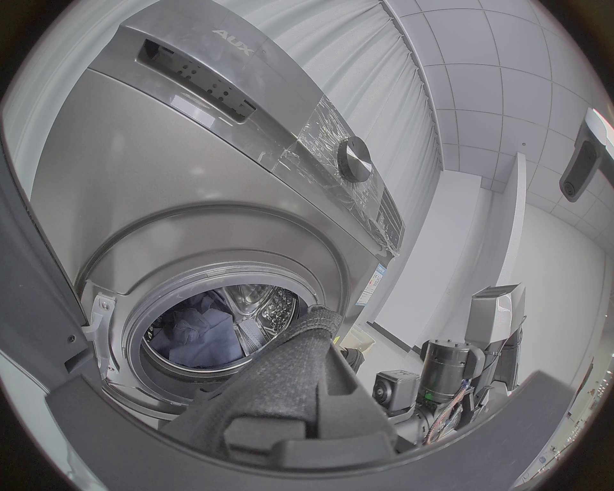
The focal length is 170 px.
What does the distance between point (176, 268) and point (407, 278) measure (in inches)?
104.11

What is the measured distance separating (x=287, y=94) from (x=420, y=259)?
8.742 ft

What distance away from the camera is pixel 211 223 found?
0.473 ft

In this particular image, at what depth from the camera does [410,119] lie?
1.154 metres

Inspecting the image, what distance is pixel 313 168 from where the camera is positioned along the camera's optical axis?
16.9 centimetres

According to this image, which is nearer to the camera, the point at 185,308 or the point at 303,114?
the point at 303,114

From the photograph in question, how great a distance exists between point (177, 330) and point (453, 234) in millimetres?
3001

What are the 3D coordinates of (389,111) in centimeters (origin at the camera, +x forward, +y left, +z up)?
(94.8, -62.5, 100.6)

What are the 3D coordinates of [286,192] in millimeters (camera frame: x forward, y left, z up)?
(165, 20, 54)

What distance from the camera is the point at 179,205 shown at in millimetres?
114

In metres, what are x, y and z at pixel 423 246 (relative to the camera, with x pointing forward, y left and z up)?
(2.173, -1.745, -0.020)

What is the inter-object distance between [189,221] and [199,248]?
29 mm

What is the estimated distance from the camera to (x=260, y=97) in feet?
0.352

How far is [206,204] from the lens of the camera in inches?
5.00

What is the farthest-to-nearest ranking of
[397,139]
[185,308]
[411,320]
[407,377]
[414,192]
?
[411,320] > [414,192] > [397,139] > [185,308] > [407,377]

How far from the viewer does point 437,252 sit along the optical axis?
2030mm

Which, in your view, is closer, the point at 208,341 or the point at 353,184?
the point at 353,184

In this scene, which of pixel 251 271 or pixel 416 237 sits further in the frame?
pixel 416 237

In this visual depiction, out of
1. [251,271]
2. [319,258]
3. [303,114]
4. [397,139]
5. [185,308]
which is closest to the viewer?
[303,114]

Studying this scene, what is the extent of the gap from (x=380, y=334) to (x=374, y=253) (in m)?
2.437

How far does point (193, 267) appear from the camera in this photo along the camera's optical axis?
14.6 centimetres

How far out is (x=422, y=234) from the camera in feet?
7.298

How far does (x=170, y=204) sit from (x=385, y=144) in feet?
4.437
